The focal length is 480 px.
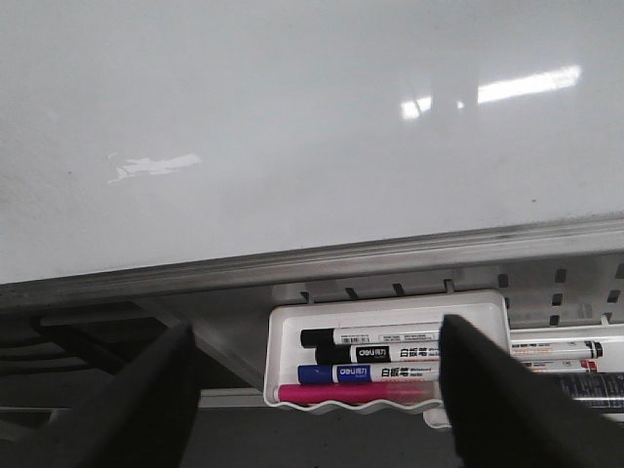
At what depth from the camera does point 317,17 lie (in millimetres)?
239

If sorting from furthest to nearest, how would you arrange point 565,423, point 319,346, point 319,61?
point 319,346 → point 319,61 → point 565,423

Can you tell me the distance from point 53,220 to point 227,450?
950 mm

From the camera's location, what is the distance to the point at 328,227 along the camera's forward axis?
27.0 centimetres

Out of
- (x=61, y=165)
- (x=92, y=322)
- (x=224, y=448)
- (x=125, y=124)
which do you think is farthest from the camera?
(x=224, y=448)

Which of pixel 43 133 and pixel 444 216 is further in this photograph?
pixel 43 133

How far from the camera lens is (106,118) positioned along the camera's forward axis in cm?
28.9

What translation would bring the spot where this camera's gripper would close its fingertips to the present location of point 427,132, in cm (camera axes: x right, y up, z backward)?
(5.5, 7.8, -12.2)

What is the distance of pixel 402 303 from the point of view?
401mm

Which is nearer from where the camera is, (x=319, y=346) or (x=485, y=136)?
(x=485, y=136)

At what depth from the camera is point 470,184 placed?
0.242 metres

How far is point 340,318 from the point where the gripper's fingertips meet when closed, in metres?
0.308

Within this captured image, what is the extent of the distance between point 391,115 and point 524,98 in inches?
2.42

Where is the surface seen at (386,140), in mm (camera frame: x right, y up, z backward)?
(37, 43, -247)

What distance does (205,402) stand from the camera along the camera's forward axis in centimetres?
72.5

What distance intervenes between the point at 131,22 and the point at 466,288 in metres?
0.303

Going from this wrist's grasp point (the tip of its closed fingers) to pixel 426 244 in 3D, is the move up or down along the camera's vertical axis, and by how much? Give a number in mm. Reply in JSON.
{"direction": "up", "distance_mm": 21}

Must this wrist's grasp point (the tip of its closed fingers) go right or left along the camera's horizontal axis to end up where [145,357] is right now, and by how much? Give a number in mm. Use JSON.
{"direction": "left", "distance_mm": 34}

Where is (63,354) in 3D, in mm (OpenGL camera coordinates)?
(-290, -150, -555)

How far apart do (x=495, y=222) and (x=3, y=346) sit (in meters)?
0.553

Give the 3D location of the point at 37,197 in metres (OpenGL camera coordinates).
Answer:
(-0.185, 0.018, -0.321)

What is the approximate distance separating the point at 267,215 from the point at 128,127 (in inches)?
3.92

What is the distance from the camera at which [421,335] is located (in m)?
0.392

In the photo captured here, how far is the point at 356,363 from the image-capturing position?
1.307 ft

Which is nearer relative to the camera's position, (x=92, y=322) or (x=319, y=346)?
(x=319, y=346)

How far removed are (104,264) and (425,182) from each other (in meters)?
0.216

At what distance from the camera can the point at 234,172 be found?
0.906 feet
